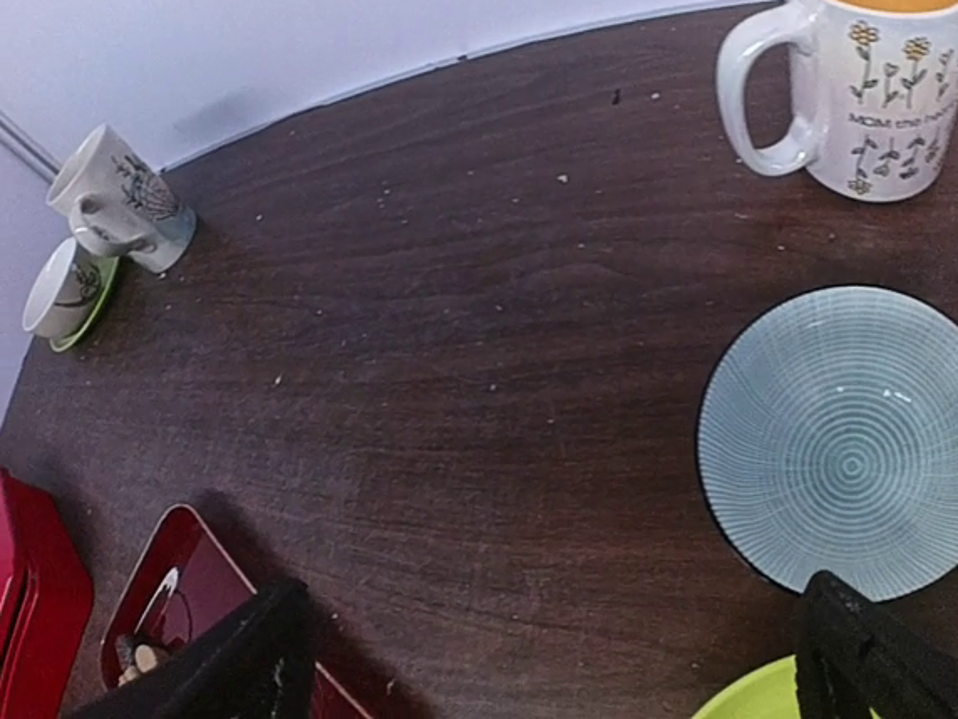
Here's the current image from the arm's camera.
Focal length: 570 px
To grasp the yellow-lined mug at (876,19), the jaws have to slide right.
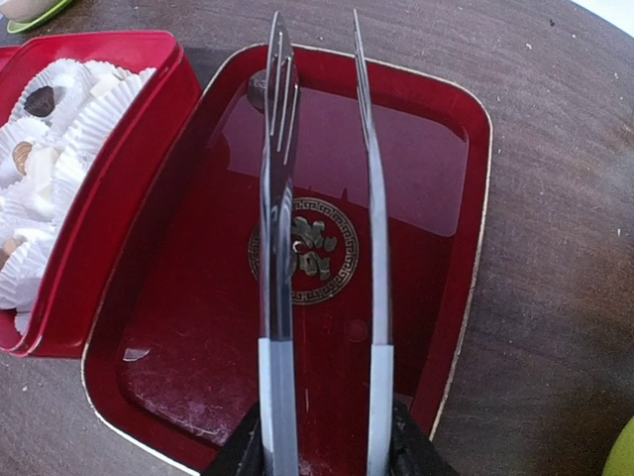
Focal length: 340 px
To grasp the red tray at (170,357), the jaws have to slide left.
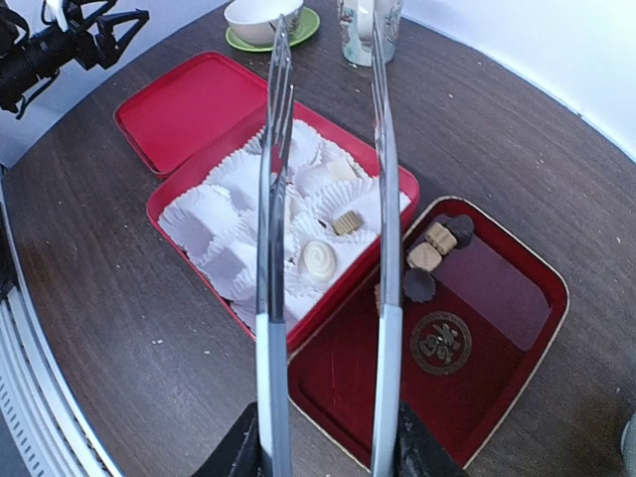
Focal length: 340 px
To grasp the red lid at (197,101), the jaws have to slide left.
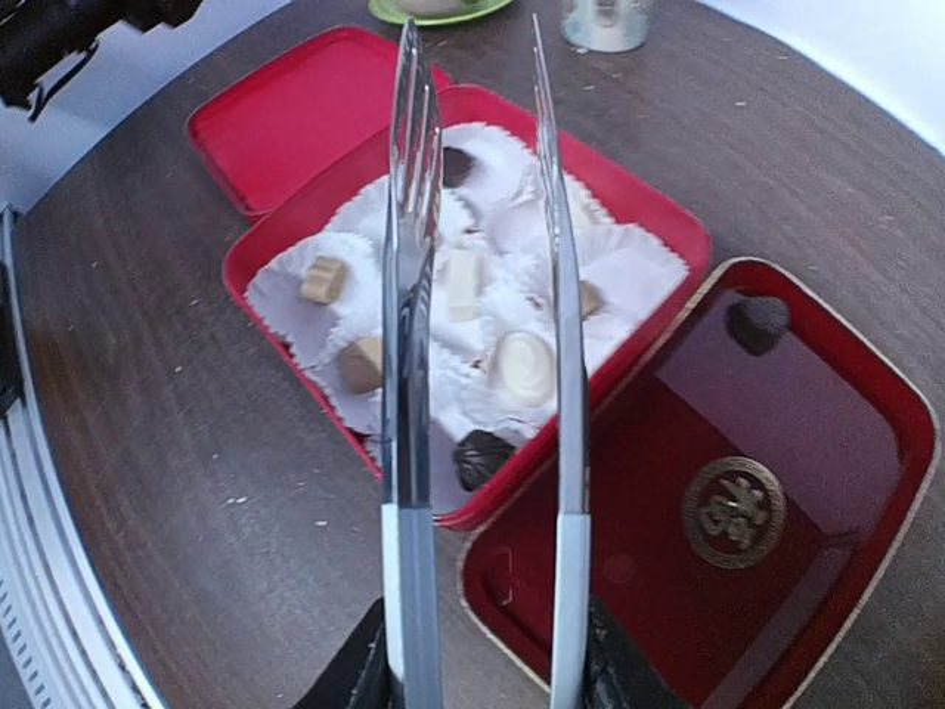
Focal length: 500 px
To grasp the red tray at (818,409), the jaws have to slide right.
